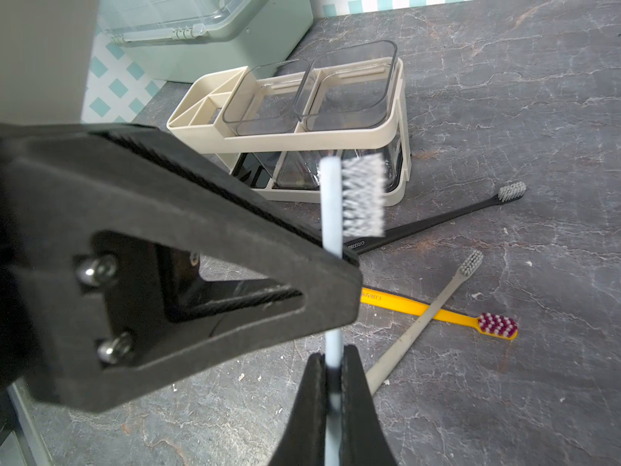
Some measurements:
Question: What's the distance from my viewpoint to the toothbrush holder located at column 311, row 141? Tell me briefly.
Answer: 21.9 centimeters or so.

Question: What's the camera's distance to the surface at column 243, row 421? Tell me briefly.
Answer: I'd say 23.0 centimeters.

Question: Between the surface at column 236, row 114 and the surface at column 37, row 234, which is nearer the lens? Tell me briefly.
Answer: The surface at column 37, row 234 is the nearer one.

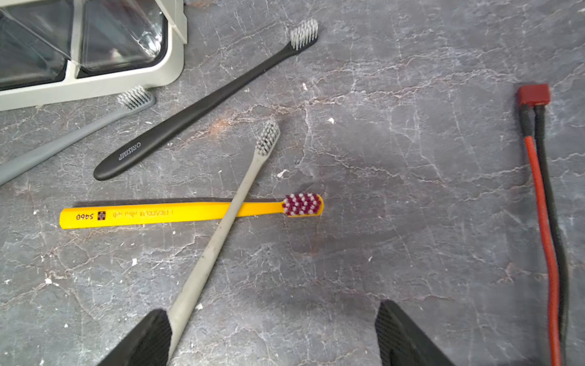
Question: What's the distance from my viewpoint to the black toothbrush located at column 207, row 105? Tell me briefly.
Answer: 18.6 centimeters or so.

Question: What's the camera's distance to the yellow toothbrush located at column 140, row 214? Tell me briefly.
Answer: I'd say 16.8 centimeters.

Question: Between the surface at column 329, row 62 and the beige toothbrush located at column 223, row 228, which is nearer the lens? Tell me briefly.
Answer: The beige toothbrush located at column 223, row 228 is the nearer one.

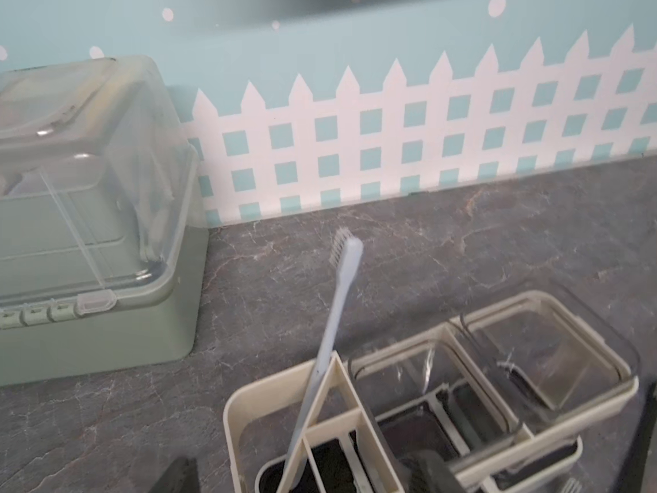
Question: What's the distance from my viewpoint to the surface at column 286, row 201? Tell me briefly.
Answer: 55.7 centimeters or so.

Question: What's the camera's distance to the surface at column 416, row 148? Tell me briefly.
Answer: I'd say 55.7 centimeters.

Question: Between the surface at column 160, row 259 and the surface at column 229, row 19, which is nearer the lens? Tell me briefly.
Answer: The surface at column 160, row 259 is the nearer one.

